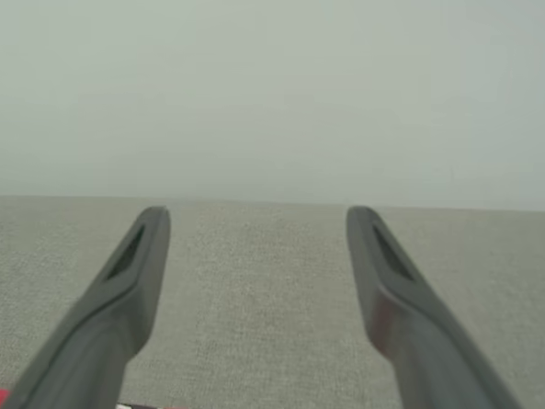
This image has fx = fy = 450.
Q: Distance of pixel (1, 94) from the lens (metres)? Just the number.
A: 0.697
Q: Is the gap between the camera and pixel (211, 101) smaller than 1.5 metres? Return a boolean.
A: true
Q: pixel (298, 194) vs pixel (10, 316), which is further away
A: pixel (298, 194)
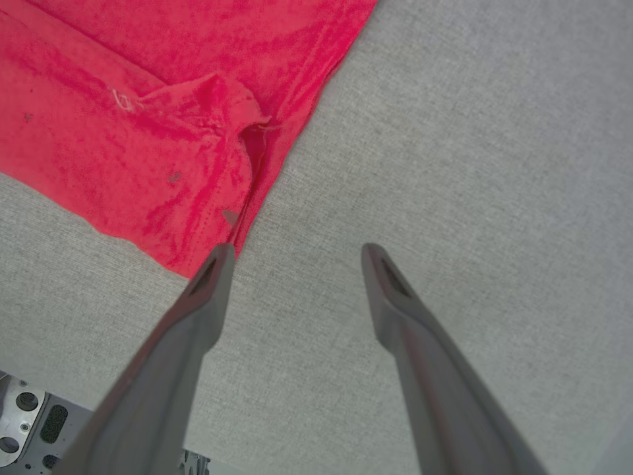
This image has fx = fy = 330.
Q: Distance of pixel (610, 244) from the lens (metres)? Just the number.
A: 0.205
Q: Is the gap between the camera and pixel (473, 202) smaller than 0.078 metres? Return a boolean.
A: false
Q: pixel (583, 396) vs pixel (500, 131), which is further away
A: pixel (583, 396)
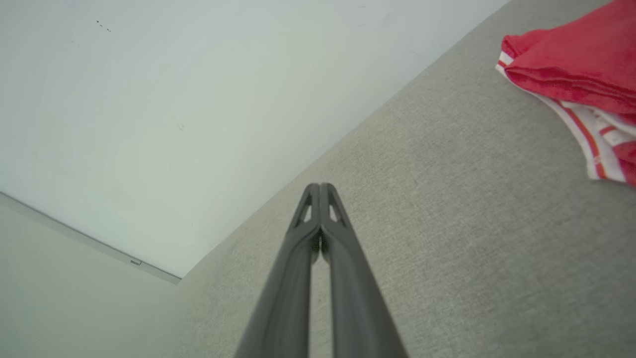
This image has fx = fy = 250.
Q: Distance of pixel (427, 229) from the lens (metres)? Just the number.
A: 0.198
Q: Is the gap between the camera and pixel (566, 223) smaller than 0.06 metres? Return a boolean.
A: false
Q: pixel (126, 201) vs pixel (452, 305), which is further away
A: pixel (126, 201)
